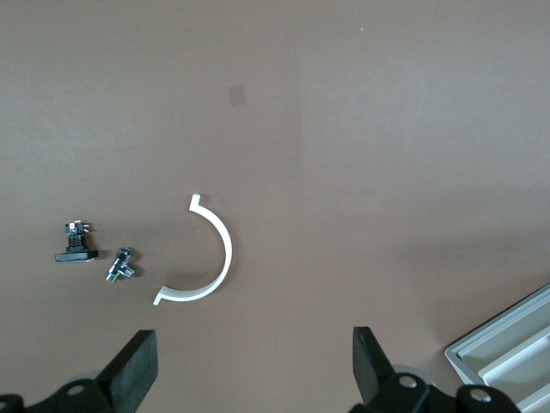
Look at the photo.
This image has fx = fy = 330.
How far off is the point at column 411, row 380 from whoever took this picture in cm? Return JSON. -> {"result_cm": 10}
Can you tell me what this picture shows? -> A white curved piece and two small dark and metallic parts lie on a plain brownish-grey surface, with black gripper fingers at the bottom edge and part of a light grey tray at the lower right.
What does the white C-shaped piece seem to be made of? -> It looks like it is made of plastic.
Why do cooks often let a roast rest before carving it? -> Resting helps the meat hold on to more of its juices when it is cut.
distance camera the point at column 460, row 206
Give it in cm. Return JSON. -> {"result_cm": 55}
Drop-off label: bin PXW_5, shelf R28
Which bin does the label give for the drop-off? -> The label gives bin PXW_5.
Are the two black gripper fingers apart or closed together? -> Spread apart
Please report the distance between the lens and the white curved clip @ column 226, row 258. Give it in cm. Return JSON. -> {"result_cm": 54}
